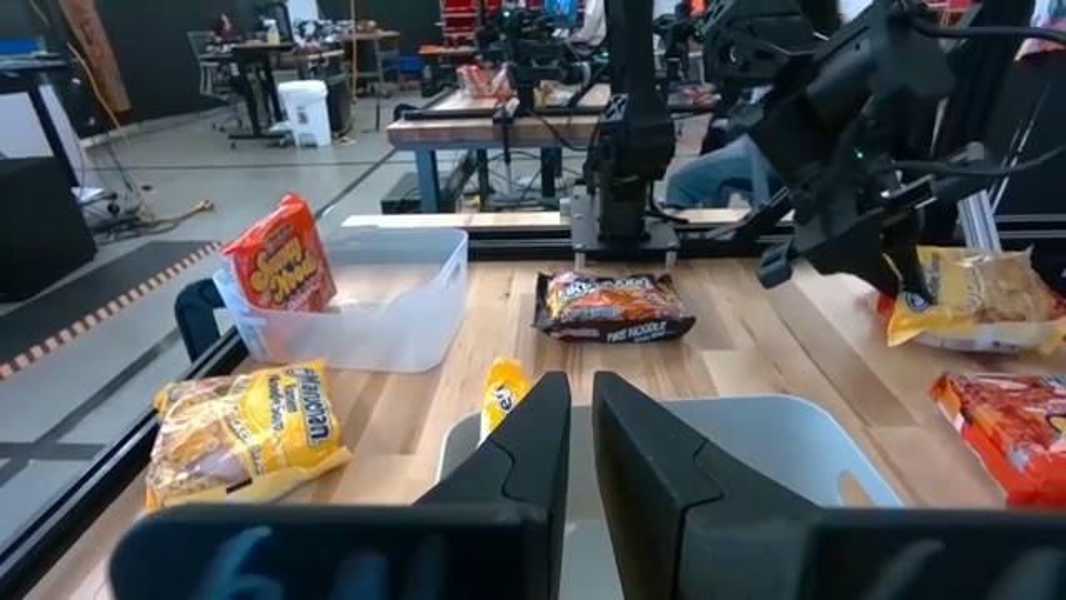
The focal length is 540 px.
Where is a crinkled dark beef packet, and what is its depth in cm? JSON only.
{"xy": [660, 327], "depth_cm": 48.1}
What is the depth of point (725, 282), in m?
0.594
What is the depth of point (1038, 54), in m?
2.717
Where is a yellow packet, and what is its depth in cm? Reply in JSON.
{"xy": [250, 427], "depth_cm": 34.7}
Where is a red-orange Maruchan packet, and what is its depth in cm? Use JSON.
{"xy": [275, 264], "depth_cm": 46.6}
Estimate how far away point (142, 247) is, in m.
3.362
